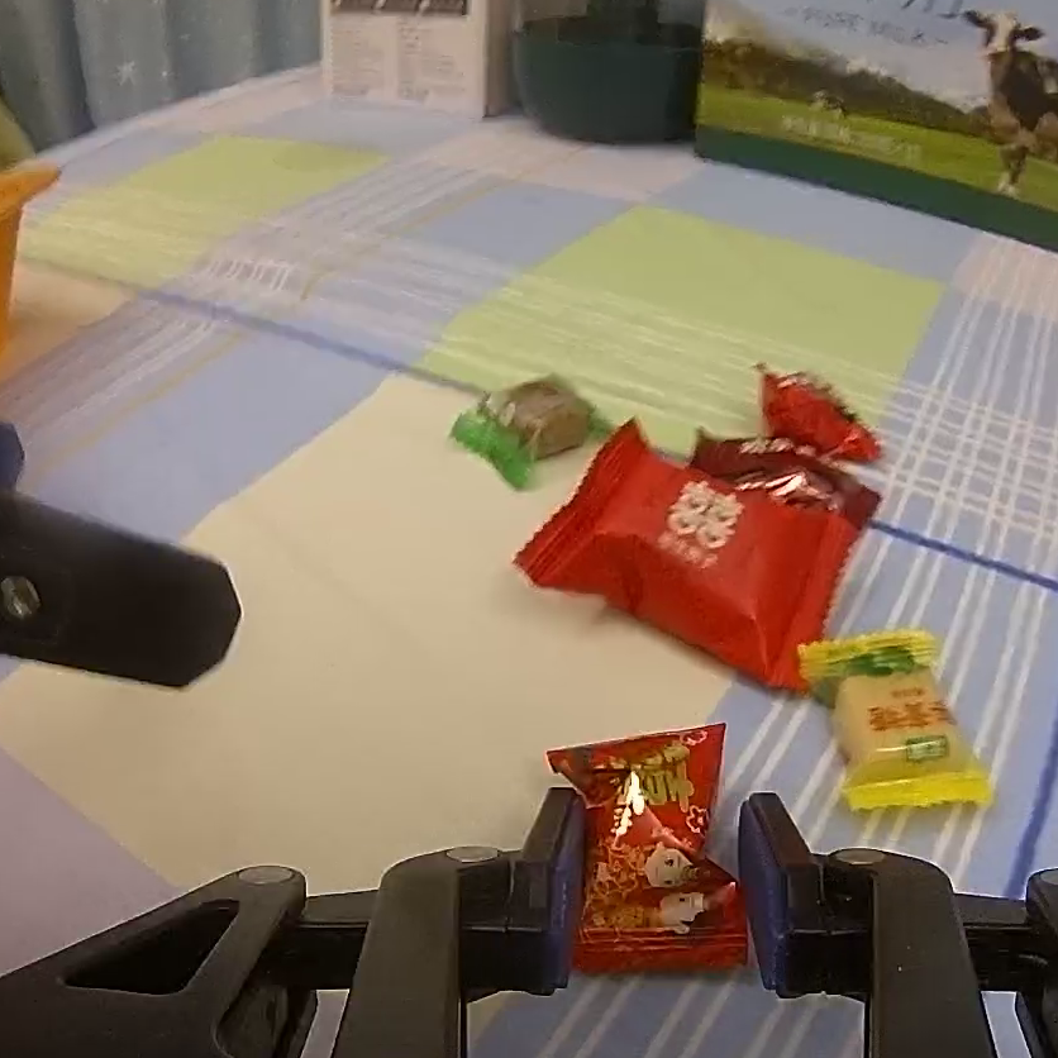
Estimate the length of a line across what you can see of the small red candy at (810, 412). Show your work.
Physical span ≈ 3.6 cm
Opposite edges: (761, 392), (876, 439)
Apparent span = √((876 − 761)² + (439 − 392)²) = 124 px
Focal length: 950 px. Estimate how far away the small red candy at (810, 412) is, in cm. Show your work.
Distance from the camera = focal length × physical span ÷ apparent span = 950 × 3.6 ÷ 124 = 27.6 cm
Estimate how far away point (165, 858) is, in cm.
16.2
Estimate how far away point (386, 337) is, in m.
0.311
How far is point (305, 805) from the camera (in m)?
0.176
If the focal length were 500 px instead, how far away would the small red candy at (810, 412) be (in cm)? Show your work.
Distance from the camera = focal length × physical span ÷ apparent span = 500 × 3.6 ÷ 124 = 14.5 cm
